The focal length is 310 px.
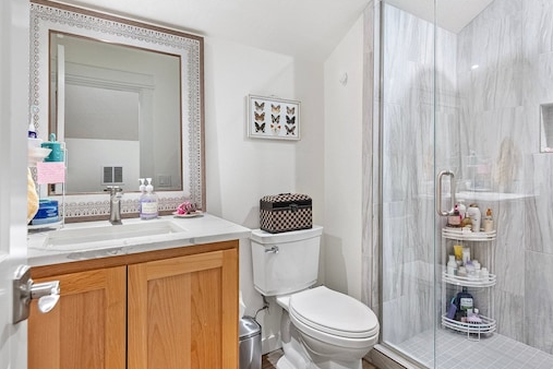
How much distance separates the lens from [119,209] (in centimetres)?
155

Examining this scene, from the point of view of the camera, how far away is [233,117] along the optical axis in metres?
1.91

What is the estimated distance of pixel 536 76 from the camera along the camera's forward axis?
1845 millimetres

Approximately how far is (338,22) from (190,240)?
1.63 metres

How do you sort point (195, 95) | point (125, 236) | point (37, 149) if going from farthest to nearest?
point (195, 95) > point (125, 236) > point (37, 149)

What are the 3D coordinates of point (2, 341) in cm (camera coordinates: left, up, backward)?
(40, -23, -47)

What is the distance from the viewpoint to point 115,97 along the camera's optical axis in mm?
1613

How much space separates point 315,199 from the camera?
226 centimetres

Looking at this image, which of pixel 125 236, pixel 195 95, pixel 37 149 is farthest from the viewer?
pixel 195 95

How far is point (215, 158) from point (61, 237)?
842mm

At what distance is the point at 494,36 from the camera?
1.95m

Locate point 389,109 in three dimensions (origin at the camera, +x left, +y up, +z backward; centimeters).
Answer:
(-70, 46, -192)

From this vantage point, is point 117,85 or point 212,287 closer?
point 212,287

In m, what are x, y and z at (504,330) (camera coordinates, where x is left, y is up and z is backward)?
(-1.43, -0.91, -2.00)

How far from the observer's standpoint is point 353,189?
6.75 ft

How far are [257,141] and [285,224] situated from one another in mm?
559

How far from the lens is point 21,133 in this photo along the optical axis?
55 cm

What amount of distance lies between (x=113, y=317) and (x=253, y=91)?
1430 millimetres

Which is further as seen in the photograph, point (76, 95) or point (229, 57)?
point (229, 57)

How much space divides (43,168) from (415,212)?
1.95 metres

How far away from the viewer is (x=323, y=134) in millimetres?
2285

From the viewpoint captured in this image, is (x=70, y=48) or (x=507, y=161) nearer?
(x=70, y=48)

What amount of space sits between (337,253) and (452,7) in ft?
5.66
